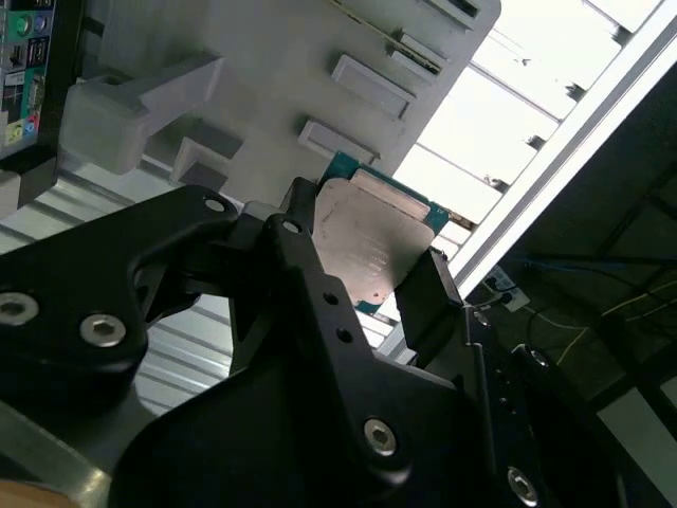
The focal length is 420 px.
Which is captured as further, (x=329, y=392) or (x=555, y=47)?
(x=555, y=47)

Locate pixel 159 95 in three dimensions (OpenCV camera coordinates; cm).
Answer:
(-8.5, -7.4, 19.8)

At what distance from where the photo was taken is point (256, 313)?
10.2 cm

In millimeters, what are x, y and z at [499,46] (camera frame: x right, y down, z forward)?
(107, -135, 273)

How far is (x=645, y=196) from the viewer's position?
114.4cm

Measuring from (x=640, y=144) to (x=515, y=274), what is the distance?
0.477 meters

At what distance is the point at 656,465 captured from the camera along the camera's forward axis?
1.396 metres

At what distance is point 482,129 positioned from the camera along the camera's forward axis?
0.990ft

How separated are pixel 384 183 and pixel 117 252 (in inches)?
3.40

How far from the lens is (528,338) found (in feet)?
4.787

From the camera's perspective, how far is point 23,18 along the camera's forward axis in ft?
0.773

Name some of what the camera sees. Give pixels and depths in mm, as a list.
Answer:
- cpu (372, 246): 150 mm

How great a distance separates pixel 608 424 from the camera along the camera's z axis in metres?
1.565

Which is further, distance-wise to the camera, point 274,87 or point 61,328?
point 274,87

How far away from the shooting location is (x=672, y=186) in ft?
3.720

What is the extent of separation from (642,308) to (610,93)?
1372 millimetres

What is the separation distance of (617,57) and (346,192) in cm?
25.0

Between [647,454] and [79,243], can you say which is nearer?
[79,243]
